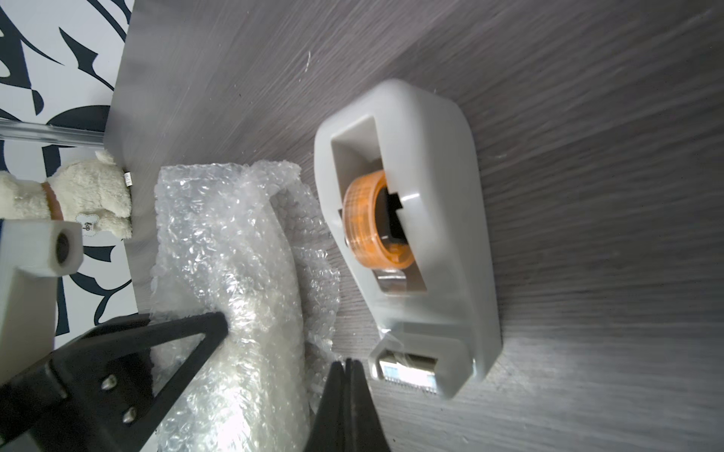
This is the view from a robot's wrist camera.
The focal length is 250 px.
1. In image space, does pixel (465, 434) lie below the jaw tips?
Yes.
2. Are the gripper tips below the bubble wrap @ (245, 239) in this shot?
Yes.
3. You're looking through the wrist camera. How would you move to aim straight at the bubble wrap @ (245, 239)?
0.068 m to the left and 0.009 m up.
